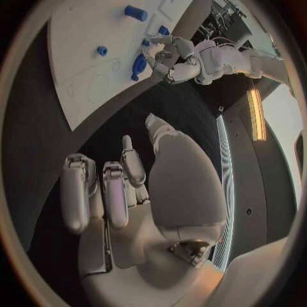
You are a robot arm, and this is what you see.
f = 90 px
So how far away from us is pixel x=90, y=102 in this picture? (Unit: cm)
Somewhere near 16.5cm.

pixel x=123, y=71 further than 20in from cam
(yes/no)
No.

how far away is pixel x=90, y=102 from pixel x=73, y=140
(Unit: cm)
I get 10.7cm.

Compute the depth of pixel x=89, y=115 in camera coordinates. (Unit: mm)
The camera is 202mm from pixel x=89, y=115.

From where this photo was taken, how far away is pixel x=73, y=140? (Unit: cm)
About 19.0cm.

